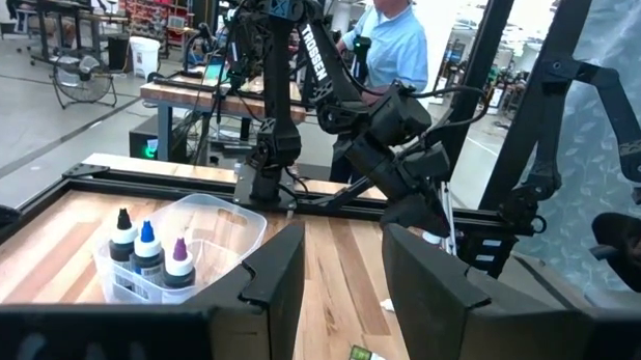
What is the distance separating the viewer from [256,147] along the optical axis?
0.66 metres

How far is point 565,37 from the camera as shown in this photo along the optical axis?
1908 mm

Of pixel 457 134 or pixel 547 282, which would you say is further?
pixel 547 282

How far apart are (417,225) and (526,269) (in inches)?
96.47

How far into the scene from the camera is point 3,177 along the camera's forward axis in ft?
6.93

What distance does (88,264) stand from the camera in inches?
18.53

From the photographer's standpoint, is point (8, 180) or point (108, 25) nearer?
point (8, 180)

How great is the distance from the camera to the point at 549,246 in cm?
243.6

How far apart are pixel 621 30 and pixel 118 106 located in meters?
4.44

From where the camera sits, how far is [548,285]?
2.27m

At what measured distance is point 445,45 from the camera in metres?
3.85

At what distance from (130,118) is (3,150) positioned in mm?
1302

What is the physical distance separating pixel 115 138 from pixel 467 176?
3.31 metres

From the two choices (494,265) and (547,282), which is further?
(547,282)

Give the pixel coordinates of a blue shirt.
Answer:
[394,38]

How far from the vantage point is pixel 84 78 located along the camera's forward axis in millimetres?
4035

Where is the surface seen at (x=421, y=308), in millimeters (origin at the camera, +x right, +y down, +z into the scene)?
(23, 29, 76)

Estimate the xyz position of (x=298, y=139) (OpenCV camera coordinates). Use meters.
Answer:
(-0.044, -0.080, 0.666)
